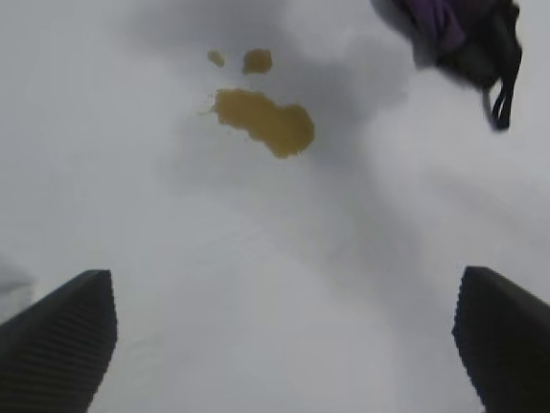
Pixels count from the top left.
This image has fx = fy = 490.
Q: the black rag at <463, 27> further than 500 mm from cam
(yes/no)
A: No.
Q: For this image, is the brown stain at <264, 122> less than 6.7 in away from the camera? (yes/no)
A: No.
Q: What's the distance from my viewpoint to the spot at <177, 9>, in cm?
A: 32.9 cm.
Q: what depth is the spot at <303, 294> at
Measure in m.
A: 0.352 m.
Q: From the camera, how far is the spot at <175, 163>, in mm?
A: 328 mm.
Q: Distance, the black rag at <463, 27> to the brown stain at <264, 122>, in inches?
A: 6.3 in.
